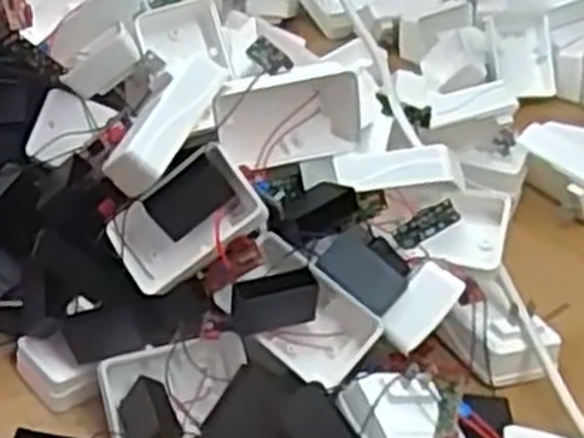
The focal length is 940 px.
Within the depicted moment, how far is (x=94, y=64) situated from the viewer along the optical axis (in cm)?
61.5

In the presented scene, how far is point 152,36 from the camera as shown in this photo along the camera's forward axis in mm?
635

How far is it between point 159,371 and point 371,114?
279 millimetres

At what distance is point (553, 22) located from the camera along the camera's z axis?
1056mm

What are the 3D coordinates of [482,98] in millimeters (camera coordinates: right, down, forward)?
(142, -94, 779)

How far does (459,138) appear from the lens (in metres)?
0.795

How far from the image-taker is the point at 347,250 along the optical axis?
600 millimetres

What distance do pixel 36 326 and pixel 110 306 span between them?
55 mm

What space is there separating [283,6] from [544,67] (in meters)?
0.306

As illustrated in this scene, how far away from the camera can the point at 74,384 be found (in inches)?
23.11

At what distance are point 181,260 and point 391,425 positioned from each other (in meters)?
0.150

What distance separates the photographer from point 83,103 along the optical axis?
2.051 ft

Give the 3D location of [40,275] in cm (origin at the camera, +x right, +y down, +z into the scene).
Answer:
(-16.2, 3.7, 59.8)

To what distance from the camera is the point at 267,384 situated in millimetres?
571

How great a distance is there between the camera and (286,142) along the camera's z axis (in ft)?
2.007

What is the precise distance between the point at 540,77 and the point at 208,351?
1.846ft

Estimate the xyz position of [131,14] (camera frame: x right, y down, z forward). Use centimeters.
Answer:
(-10.5, -13.5, 61.1)
